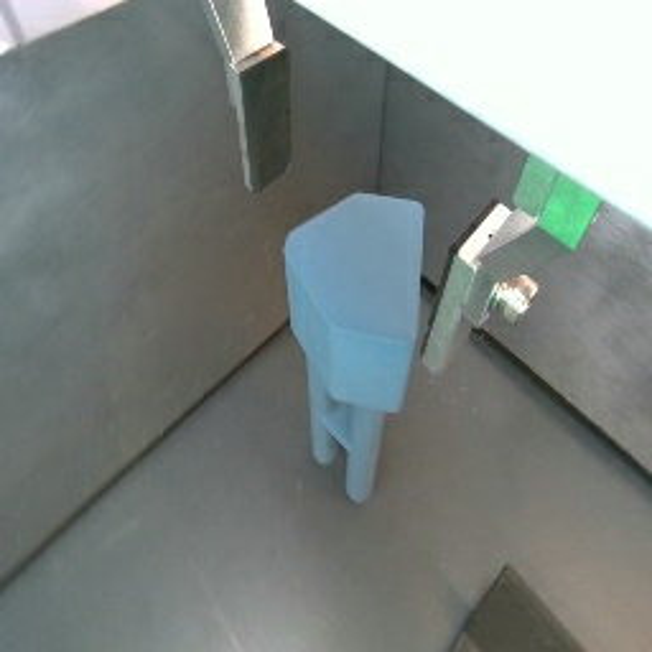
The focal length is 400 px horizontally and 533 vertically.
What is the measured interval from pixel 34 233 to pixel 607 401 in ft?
1.29

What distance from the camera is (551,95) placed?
66 mm

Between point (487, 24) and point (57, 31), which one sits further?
point (57, 31)

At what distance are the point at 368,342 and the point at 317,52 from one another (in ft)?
0.87

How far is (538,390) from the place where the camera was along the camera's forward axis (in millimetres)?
306

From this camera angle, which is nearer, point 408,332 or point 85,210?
point 408,332

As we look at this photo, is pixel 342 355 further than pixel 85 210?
No

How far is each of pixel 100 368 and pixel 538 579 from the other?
0.30m

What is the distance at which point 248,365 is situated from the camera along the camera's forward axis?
0.33m

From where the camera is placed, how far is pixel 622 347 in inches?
10.71

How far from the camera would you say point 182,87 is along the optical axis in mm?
291

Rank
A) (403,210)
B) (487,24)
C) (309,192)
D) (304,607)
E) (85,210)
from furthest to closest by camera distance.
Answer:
1. (309,192)
2. (85,210)
3. (304,607)
4. (403,210)
5. (487,24)

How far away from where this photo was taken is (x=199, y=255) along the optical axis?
0.30 meters

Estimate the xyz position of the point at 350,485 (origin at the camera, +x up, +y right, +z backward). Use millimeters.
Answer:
(-77, 21, -260)

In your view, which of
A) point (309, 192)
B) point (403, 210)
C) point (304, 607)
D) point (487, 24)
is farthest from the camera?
point (309, 192)

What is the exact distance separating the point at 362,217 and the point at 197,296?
165 mm

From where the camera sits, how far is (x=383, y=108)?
37.7 centimetres

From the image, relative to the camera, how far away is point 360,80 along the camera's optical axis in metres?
0.36

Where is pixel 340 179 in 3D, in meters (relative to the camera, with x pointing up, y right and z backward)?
(0.100, 0.019, -0.356)

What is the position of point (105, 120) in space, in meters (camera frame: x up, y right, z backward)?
(0.106, -0.144, -0.268)

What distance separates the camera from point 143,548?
263 millimetres

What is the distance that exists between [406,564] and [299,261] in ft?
0.56

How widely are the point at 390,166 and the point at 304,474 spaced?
0.738 ft
